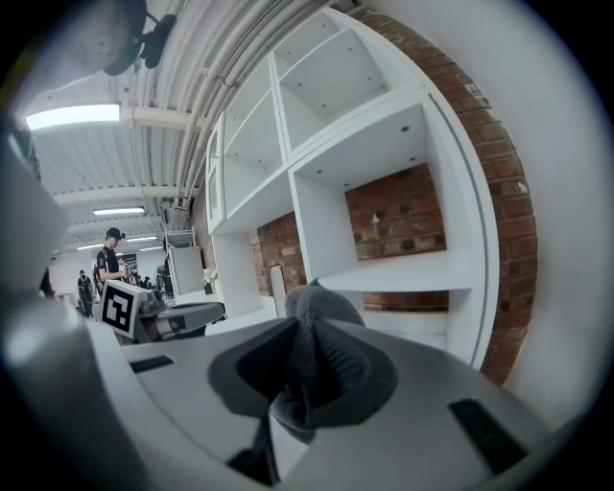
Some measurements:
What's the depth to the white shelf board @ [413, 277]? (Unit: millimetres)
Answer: 181 mm
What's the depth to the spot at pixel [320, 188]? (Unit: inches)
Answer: 13.9 in
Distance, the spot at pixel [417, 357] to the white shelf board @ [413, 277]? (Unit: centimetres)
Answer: 17.0 cm
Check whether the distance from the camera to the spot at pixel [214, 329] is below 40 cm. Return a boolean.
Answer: false
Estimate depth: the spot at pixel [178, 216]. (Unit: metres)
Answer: 2.896 m
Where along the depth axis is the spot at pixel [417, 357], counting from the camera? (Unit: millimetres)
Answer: 45 mm
